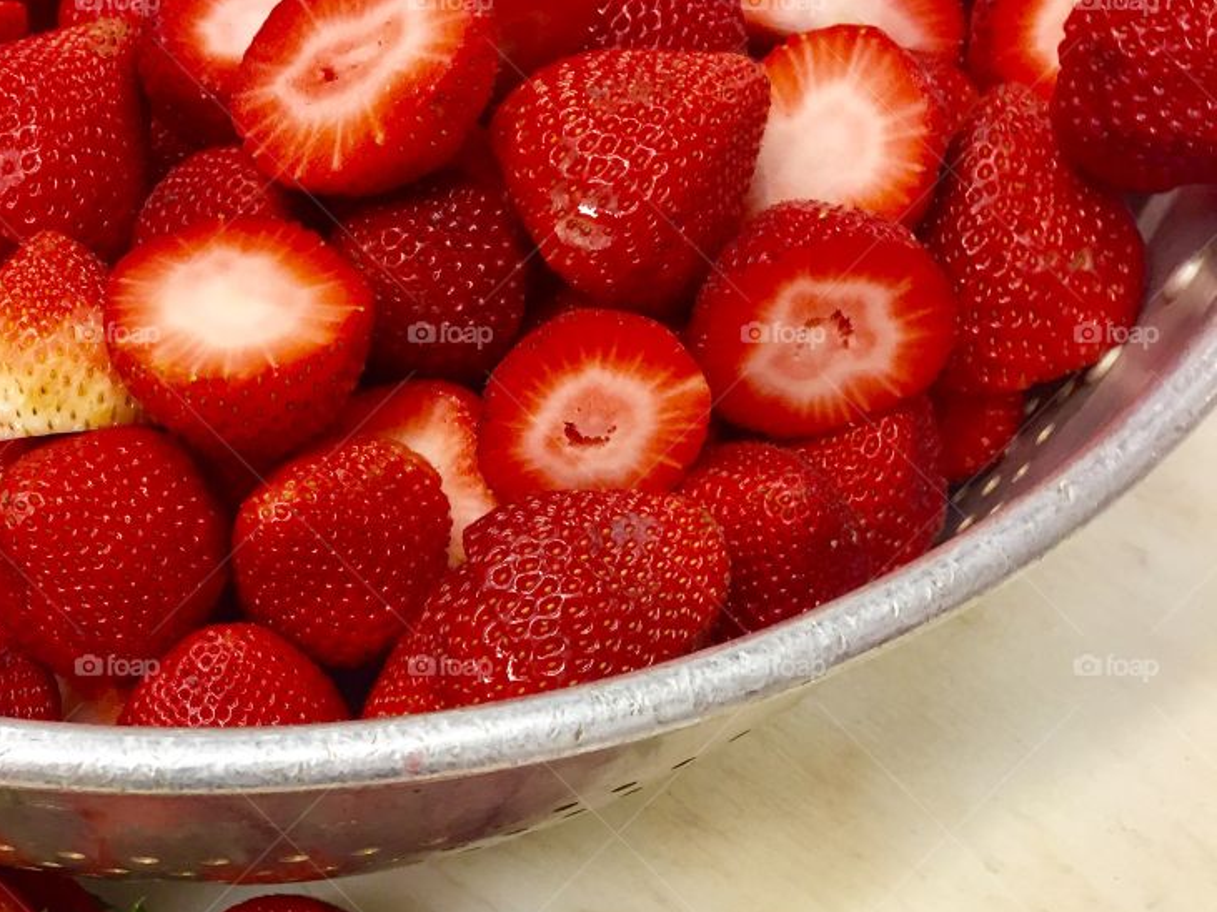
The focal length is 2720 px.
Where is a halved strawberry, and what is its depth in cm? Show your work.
Location: (821, 320)
Opposite edges: (696, 356), (948, 283)
Size in pixels = √((948 - 696)² + (356 - 283)²) = 262 px
True size ≈ 3.8 cm
Distance from the camera = focal length · true size / size in pixels = 2720 · 3.8 / 262 = 39.5 cm
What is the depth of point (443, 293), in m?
0.395
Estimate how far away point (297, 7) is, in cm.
38.9
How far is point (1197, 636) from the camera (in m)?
0.474
